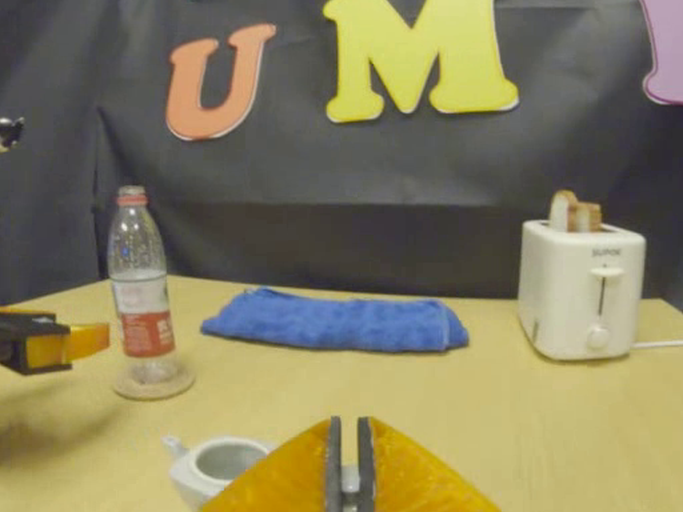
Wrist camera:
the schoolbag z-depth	Not visible
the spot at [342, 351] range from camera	20.3 in
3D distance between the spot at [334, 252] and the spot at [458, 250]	8.9 in
